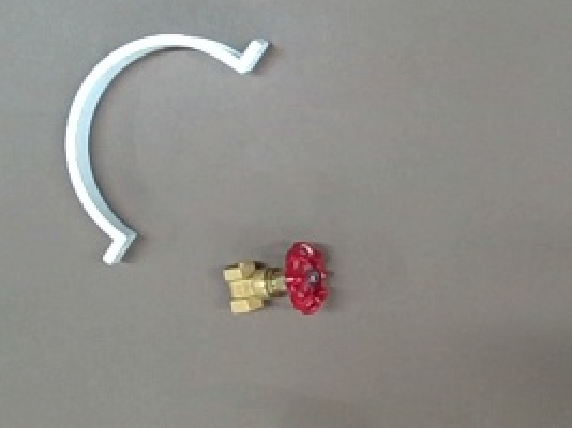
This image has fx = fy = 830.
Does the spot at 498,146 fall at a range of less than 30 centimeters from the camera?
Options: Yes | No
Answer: No
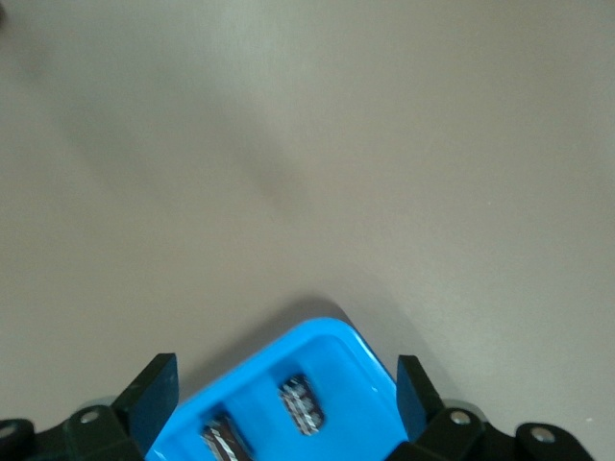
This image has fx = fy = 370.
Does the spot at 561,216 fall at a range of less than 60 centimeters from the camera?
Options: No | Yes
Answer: Yes
